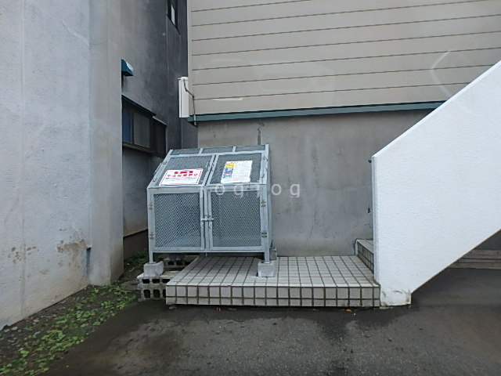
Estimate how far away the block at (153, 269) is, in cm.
334.8
